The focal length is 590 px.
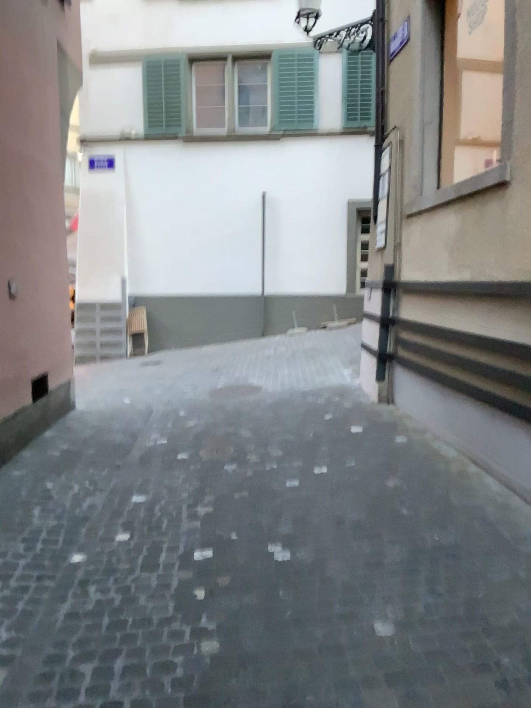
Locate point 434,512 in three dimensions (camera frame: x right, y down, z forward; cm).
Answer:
(102, 99, 354)

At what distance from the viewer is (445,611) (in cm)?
254

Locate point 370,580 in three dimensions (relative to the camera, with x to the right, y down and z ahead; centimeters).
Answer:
(50, 111, 281)

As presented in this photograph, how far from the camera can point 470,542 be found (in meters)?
3.14

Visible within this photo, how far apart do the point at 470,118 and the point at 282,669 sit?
11.7 feet

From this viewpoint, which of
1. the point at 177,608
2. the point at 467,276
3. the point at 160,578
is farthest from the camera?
the point at 467,276

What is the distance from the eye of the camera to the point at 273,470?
4512 mm

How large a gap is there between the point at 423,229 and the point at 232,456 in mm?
2482

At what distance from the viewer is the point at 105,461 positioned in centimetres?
482

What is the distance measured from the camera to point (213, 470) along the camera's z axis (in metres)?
4.59

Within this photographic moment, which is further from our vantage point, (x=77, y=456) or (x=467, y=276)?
(x=77, y=456)

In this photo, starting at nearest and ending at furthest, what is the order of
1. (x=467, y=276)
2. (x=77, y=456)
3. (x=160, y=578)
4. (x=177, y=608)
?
1. (x=177, y=608)
2. (x=160, y=578)
3. (x=467, y=276)
4. (x=77, y=456)

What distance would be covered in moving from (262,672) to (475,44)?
3.88 meters

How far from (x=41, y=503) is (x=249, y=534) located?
150 centimetres

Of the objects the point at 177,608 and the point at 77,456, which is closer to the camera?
the point at 177,608

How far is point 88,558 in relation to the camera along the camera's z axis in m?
3.19

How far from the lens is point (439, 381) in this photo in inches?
186

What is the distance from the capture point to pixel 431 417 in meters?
4.95

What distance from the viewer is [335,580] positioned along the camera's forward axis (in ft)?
9.28

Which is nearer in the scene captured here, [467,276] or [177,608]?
[177,608]

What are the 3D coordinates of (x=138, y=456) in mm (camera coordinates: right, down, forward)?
(-1056, 922, 4957)

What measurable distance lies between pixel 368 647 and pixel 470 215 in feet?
9.68

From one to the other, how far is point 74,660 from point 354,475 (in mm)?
2406
